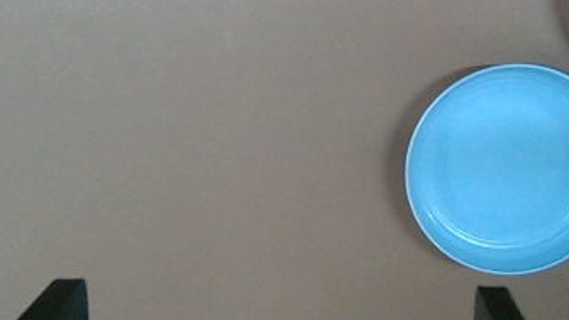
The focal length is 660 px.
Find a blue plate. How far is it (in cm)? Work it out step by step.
Position in the image: (515, 154)
Endpoints: (514, 65), (514, 273)
Size in the image = 273 - 65 = 208 px
Physical size ~ 19.8 cm
Distance from the camera = focal length * physical size / size in the image = 660 * 19.8 / 208 = 62.8 cm
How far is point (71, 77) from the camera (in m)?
0.612
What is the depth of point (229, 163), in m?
0.622
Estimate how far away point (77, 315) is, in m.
0.143
